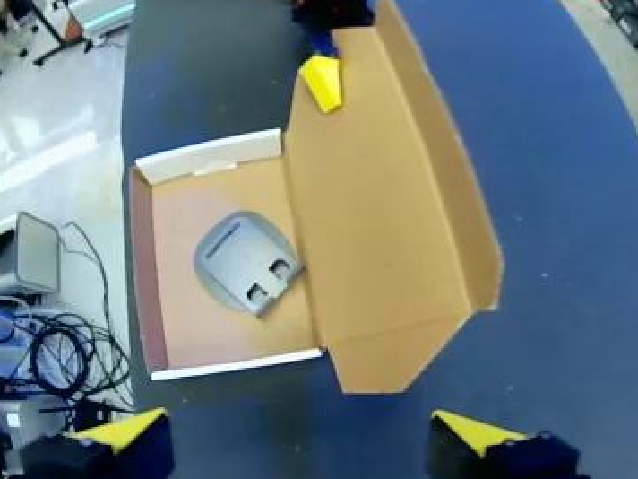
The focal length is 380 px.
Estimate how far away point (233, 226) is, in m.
0.33
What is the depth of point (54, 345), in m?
0.98
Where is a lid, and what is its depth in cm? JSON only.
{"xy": [395, 191], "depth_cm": 20.5}
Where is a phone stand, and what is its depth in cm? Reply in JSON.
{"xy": [248, 264], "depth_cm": 31.8}
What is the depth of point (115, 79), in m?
1.32
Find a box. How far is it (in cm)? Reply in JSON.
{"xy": [163, 264], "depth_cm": 34.6}
